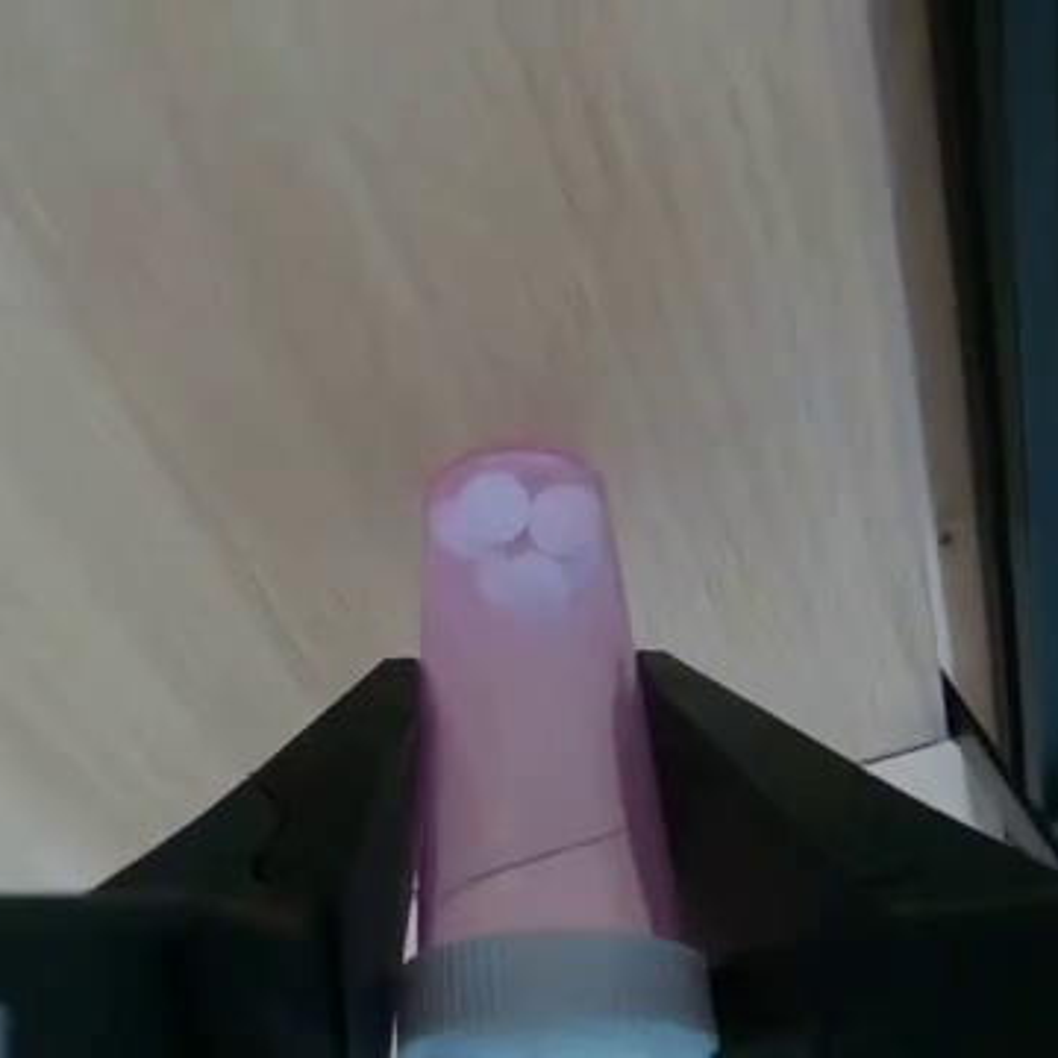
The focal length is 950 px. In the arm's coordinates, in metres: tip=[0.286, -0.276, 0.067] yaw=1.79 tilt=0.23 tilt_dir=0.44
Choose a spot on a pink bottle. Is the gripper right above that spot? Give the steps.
Pink bottle: pixel (553, 971)
Where the gripper would land: (493, 564)
Error right in the image ≈ -0.003 m
Error up in the image ≈ 0.009 m (measured parallel to the ground, though from here the point appears below the landing spot)
Image right, in the arm's axes = (cos(yaw), sin(yaw)) = (cos(1.79), sin(1.79)) = (-0.217, 0.976)
Image up, in the arm's axes = (-sin(yaw), cos(yaw)) = (-0.976, -0.217)
Move = error right × image right + error up × image up = -0.003 × (-0.217, 0.976) + 0.009 × (-0.976, -0.217) = (-0.008, -0.005) m
Target = tip + move = (0.286, -0.276) + (-0.008, -0.005) = (0.278, -0.281) m
Length of the move = √((-0.008)² + (-0.005)²) = 0.009 m
Lined up (within 0.02 m)? 0.009 < 0.02, so yes
